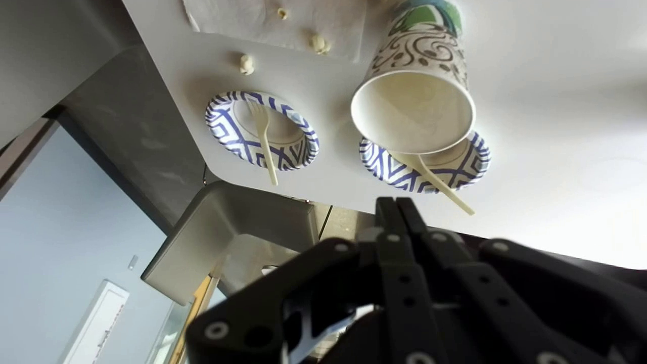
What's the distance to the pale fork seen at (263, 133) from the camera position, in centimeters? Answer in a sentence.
Relative to the camera, the pale fork seen at (263, 133) sits at a depth of 49.3 centimeters.
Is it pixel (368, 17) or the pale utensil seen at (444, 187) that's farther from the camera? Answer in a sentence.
From the camera's viewpoint, the farther of pixel (368, 17) and the pale utensil seen at (444, 187) is the pale utensil seen at (444, 187).
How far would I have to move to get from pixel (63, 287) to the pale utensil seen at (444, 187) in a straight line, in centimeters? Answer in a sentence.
The estimated distance from the pale utensil seen at (444, 187) to pixel (63, 287) is 248.4 centimeters.
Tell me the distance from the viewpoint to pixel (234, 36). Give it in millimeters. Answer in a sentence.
Pixel (234, 36) sits 390 millimeters from the camera.
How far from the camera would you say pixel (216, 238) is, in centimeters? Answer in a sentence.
The z-distance from the camera to pixel (216, 238) is 157.9 centimeters.
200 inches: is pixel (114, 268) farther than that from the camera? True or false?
False
